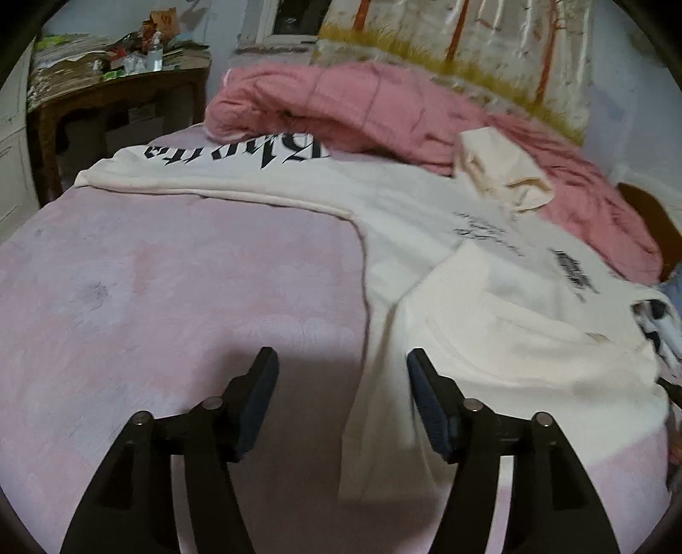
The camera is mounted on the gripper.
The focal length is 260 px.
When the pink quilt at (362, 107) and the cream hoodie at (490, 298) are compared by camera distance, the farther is the pink quilt.
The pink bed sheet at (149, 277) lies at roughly 16.1 centimeters from the camera.
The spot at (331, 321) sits 16.9 centimeters from the camera.
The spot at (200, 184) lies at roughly 25.9 centimeters from the camera.
